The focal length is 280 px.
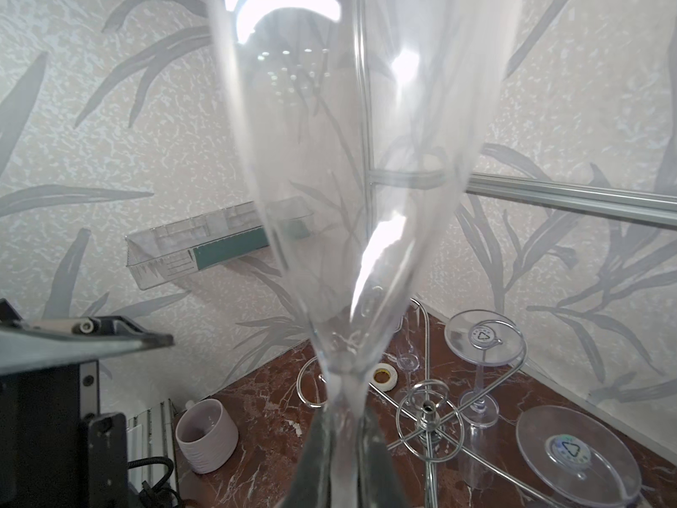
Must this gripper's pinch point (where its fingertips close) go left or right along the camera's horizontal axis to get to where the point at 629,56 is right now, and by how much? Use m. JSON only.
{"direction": "right", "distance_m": 0.391}

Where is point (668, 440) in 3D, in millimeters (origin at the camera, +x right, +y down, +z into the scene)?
(568, 299, 484)

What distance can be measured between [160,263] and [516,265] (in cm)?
78.9

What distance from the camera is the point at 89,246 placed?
22.57 inches

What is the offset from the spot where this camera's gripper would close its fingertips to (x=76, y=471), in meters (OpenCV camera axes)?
(-0.139, 0.057, 0.058)

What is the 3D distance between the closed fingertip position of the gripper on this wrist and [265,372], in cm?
74.1

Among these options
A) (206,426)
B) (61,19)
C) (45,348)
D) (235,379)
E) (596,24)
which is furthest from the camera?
(235,379)

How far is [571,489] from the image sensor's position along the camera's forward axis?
0.621ft

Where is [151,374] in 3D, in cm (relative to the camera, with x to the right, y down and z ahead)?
(-46.2, 27.9, 70.7)

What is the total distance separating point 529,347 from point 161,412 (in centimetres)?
90.1

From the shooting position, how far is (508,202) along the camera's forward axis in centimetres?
58.4

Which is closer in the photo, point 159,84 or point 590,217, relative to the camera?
point 590,217

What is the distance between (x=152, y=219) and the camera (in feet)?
2.02

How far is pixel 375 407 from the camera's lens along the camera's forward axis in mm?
625

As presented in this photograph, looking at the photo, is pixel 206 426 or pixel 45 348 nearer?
pixel 45 348

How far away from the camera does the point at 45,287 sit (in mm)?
555

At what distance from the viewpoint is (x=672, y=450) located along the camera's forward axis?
1.575 ft

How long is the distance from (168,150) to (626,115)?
0.78 m

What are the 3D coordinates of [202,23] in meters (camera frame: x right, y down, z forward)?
(-0.267, -0.423, 0.566)

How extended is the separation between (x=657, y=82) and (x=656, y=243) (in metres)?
0.21

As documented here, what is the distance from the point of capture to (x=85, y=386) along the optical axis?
16.6cm

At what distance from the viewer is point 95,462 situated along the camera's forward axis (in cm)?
15.4

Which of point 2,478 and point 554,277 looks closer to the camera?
point 2,478

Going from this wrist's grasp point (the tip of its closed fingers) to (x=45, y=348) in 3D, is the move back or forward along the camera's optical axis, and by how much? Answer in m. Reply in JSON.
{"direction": "forward", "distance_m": 0.025}

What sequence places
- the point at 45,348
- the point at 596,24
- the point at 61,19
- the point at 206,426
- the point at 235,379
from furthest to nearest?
the point at 235,379, the point at 206,426, the point at 61,19, the point at 596,24, the point at 45,348

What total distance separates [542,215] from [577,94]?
0.629ft

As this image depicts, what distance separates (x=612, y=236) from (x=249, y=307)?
0.79 m
